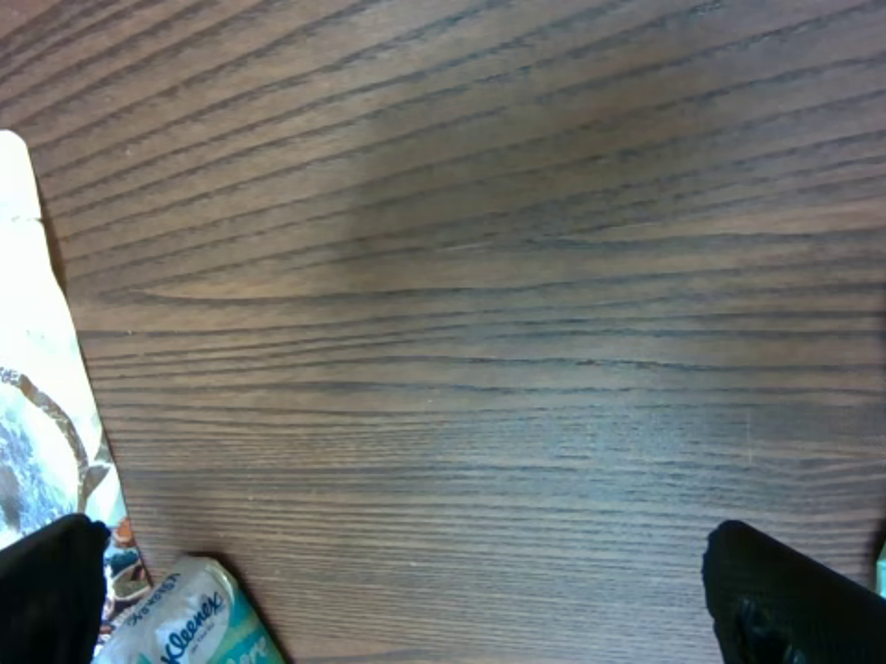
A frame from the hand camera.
forward distance from fingertips along the gripper's pointing direction to the Kleenex pack located at column 194, row 624 = 3.3 inches
end effector line-up move for the Kleenex pack located at column 194, row 624 = Left by 3.3 inches and down by 4.8 inches
